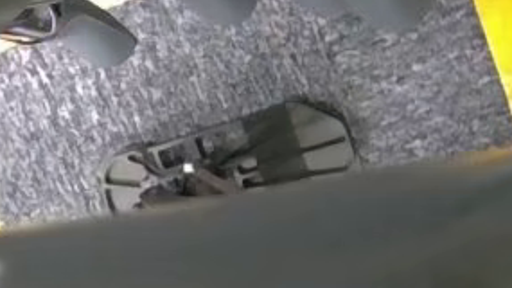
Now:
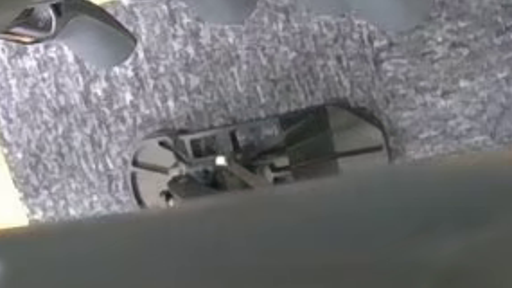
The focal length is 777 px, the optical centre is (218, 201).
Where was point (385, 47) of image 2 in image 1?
[336, 41]
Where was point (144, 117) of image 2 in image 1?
[112, 135]
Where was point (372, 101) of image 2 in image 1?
[331, 95]
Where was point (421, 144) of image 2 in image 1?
[383, 132]
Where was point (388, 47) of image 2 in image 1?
[339, 40]
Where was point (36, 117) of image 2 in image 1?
[9, 146]
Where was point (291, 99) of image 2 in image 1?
[252, 101]
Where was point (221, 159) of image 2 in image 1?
[189, 166]
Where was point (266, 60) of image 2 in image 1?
[223, 65]
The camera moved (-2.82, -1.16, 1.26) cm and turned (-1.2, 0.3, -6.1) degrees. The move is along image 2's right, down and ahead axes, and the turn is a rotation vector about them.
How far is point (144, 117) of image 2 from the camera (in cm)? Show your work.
In image 1: (112, 135)
Lens distortion: small
Without the rotation = (112, 135) rotated by (1.2, -0.3, 6.1) degrees = (116, 107)
Parallax in x = 116 - 144 = -28 px
Pixels from centre = 116 - 218 = -102 px
Depth = (focal length * move right - pixels from centre * move ahead) / parallax = (777 * (-2.82) - (-102) * 1.26) / (-28) = (-2191.14 - (-128.52)) / (-28) = -2062.62 / (-28) = 73.7 cm
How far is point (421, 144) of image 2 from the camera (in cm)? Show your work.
In image 1: (383, 132)
Lens distortion: small
Without the rotation = (383, 132) rotated by (1.2, -0.3, 6.1) degrees = (386, 133)
Parallax in x = 386 - 421 = -35 px
Pixels from centre = 386 - 218 = 168 px
Depth = (focal length * move right - pixels from centre * move ahead) / parallax = (777 * (-2.82) - 168 * 1.26) / (-35) = (-2191.14 - 211.68) / (-35) = -2402.82 / (-35) = 68.7 cm
